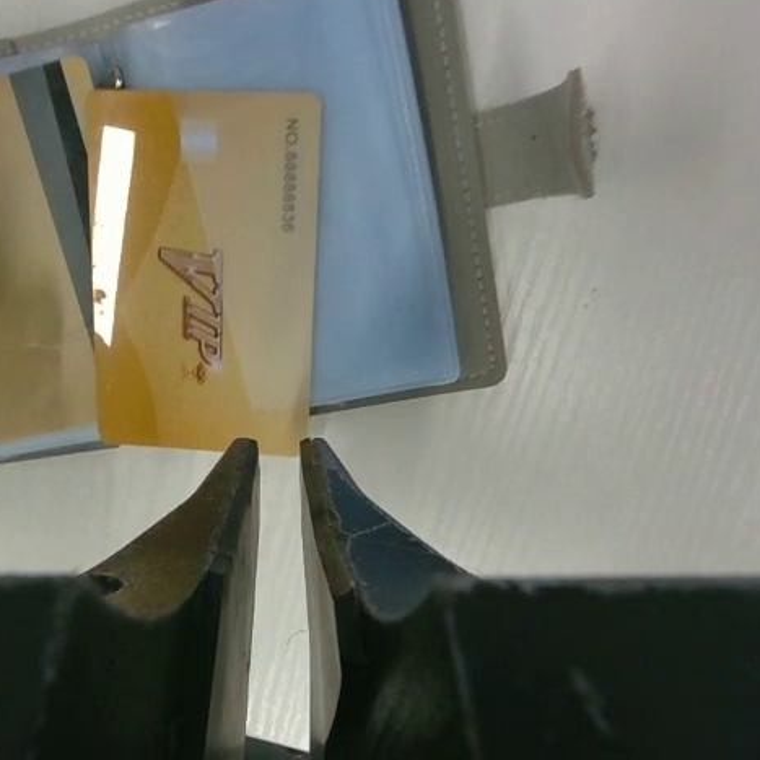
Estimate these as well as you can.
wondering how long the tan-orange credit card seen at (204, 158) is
Roughly 8 cm
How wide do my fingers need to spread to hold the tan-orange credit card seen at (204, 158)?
Roughly 5 cm
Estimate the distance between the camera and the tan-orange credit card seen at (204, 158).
Roughly 16 cm
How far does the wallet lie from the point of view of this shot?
Roughly 15 cm
